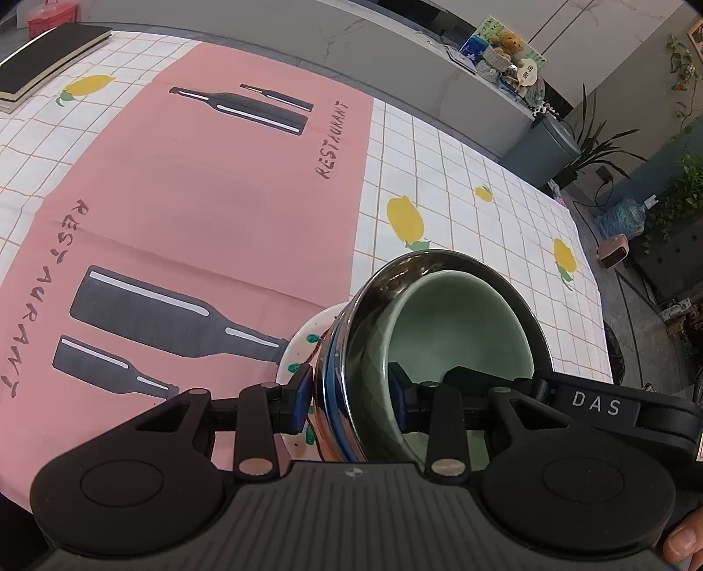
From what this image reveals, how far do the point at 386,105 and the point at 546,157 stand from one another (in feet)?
3.848

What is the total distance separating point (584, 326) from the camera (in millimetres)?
440

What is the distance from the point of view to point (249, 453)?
6.5 centimetres

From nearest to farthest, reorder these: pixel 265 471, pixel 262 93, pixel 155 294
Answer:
pixel 265 471 → pixel 155 294 → pixel 262 93

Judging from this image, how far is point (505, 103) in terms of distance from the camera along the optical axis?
4.001 ft

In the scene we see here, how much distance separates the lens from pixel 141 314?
0.195m

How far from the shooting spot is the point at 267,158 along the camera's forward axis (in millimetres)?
299

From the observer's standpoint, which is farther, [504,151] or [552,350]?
[504,151]

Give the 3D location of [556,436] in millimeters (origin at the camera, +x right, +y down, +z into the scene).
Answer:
(49, 34, 62)

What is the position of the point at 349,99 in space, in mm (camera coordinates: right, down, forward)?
(-5, -279, 413)

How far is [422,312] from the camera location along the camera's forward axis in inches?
6.18

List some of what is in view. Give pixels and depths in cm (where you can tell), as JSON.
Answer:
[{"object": "pink printed mat", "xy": [197, 185], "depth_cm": 25.5}, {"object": "red box", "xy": [41, 17]}, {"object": "white patterned plate", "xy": [304, 346], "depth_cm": 21.0}, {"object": "black book", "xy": [44, 58]}]

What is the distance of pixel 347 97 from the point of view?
41.5 centimetres

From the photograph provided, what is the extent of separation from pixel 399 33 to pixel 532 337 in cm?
141.3

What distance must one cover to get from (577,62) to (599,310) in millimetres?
1536

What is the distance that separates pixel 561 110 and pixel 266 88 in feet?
5.959

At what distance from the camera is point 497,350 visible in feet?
0.525
